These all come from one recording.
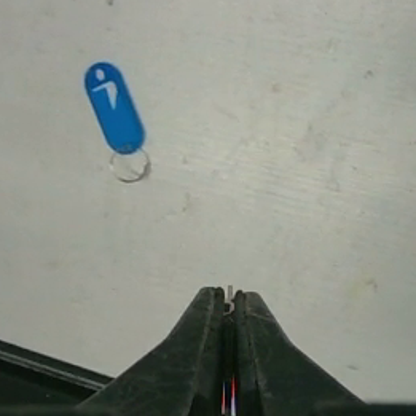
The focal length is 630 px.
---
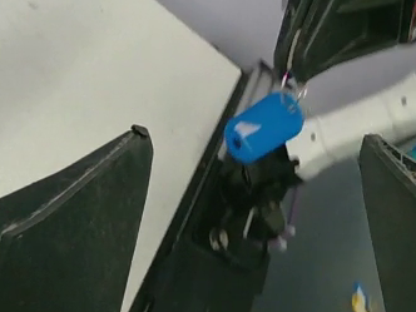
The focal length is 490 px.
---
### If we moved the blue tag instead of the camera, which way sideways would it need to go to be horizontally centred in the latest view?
Left

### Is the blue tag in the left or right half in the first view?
Left

